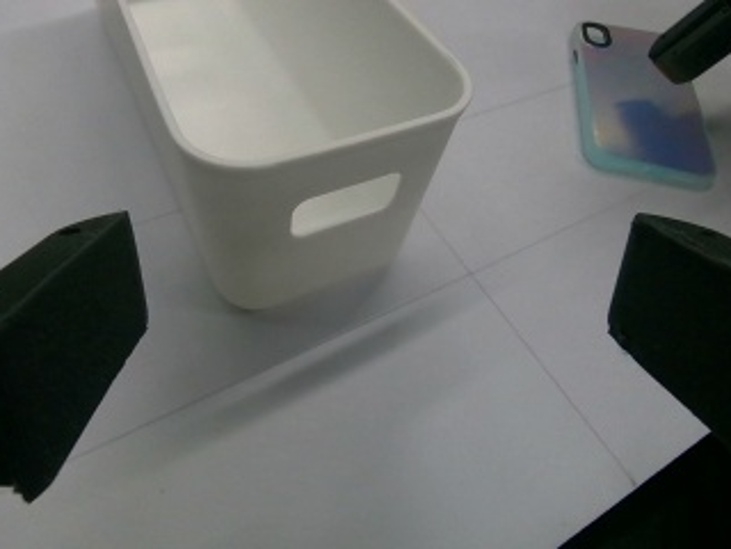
Relative to the camera, the case near (643, 115) sits at a depth of 30.9 centimeters.
The camera sees the spot at pixel (663, 21) at a depth of 39.5 centimeters.
Between the spot at pixel (656, 273) and the spot at pixel (167, 88), the more distant from the lens is the spot at pixel (167, 88).
Relative to the camera, the spot at pixel (343, 335) sits at a depth of 21.1 centimeters.
The real-world distance between the spot at pixel (663, 21) and the case near (643, 115) is approximately 14.7 centimeters.
Measured point to point, the spot at pixel (656, 273) and the spot at pixel (167, 88) are 27.4 centimeters apart.
From the viewpoint of this photo, the spot at pixel (464, 65) is 33.1 centimeters away.
Given the spot at pixel (645, 53) and the spot at pixel (688, 76), the farther one from the lens is the spot at pixel (645, 53).
